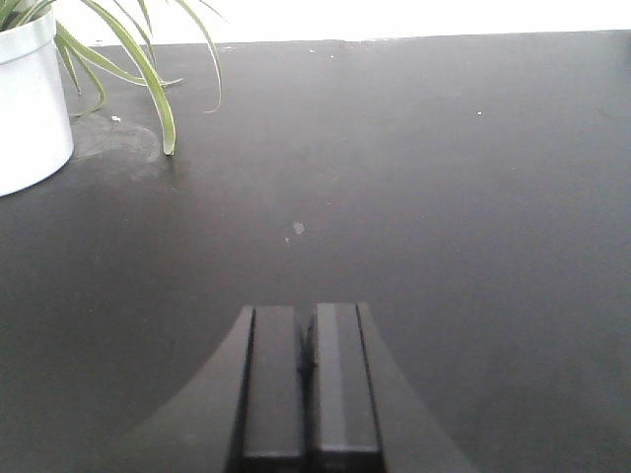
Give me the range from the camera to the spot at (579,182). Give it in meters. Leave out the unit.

0.406

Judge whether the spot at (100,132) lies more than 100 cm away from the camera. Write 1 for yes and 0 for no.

0

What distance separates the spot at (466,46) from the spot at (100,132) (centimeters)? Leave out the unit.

50.8

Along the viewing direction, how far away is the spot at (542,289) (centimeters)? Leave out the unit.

31.0

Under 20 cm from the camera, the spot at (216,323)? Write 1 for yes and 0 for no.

0

